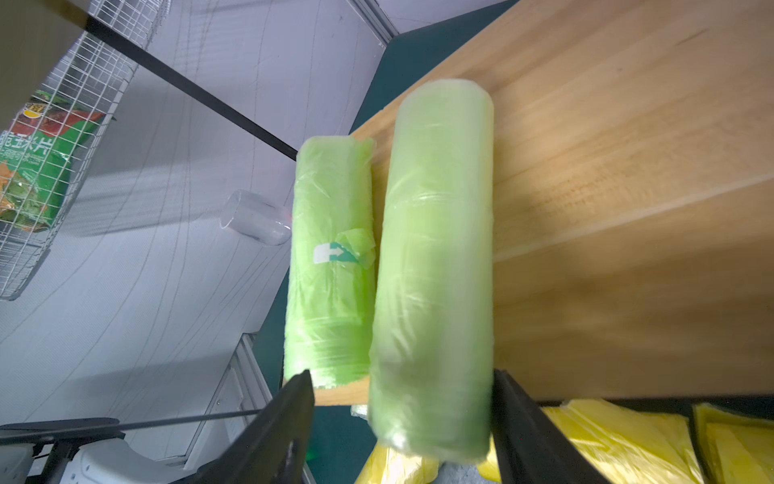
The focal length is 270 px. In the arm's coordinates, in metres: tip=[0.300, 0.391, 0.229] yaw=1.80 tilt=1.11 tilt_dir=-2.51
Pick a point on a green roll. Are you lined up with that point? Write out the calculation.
Green roll: at (433, 340)
Going straight down, the gripper lands at: (395, 392)
Error right in the picture: about 0.017 m
Error up in the picture: about 0.015 m
Picture right, in the arm's axes = (cos(yaw), sin(yaw)) = (cos(1.80), sin(1.80)) = (-0.227, 0.974)
Picture up, in the arm's axes = (-sin(yaw), cos(yaw)) = (-0.974, -0.227)
Move = error right * picture right + error up * picture up = 0.017 * (-0.227, 0.974) + 0.015 * (-0.974, -0.227) = (-0.018, 0.013) m
New position = tip + move = (0.300, 0.391) + (-0.018, 0.013) = (0.282, 0.404) m
Distance to move = sqrt((-0.018)^2 + 0.013^2) = 0.022 m
Lined up (within 0.02 m)? 0.022 >= 0.02, so no
